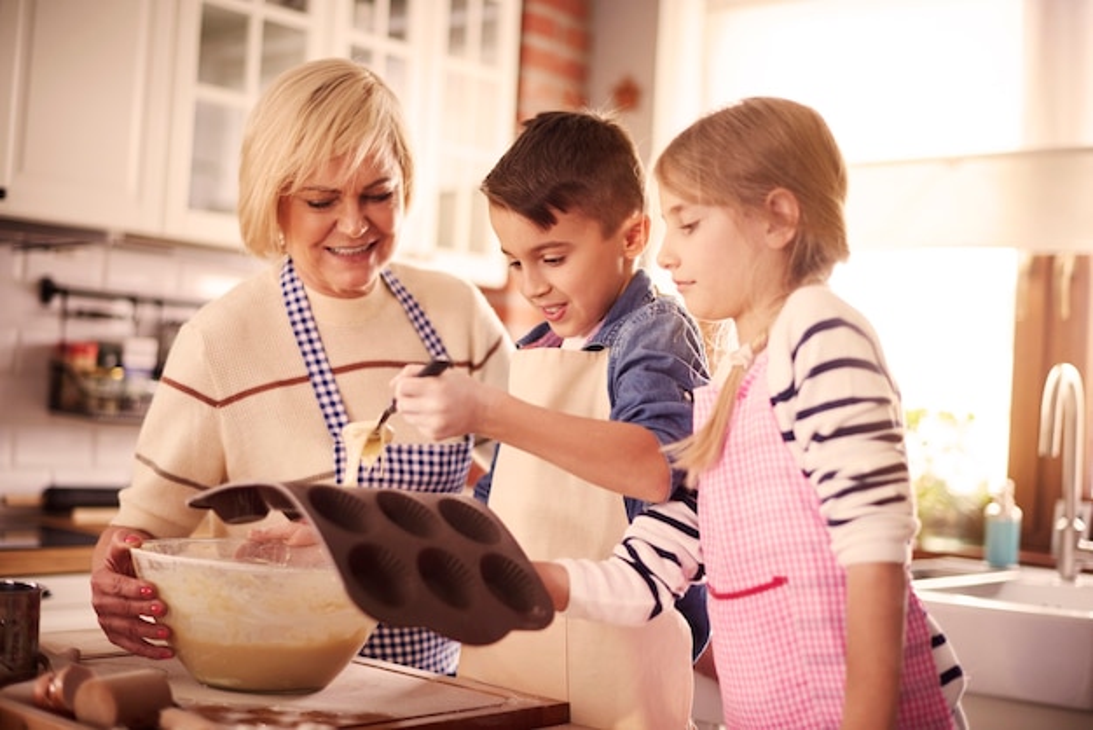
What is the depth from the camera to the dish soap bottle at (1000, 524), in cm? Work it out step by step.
Opposite edges: (1006, 480), (1004, 569)
True size across the line of sight ≈ 19.7 cm
Size in pixels = √((1006 - 1004)² + (569 - 480)²) = 89 px
Focal length ≈ 1320 px
Distance from the camera = focal length × true size / size in pixels = 1320 × 19.7 / 89 = 292.2 cm
